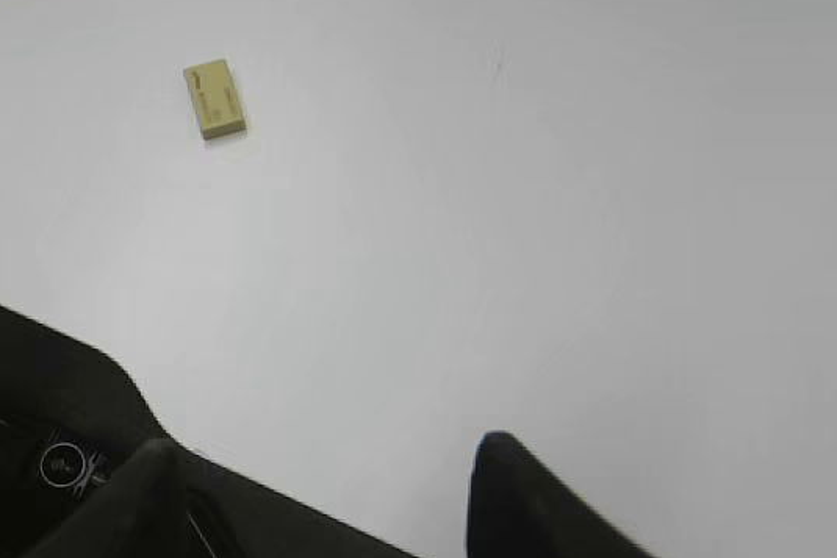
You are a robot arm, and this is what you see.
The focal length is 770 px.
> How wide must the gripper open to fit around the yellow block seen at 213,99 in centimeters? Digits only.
2.0
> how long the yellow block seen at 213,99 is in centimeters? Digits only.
3.4
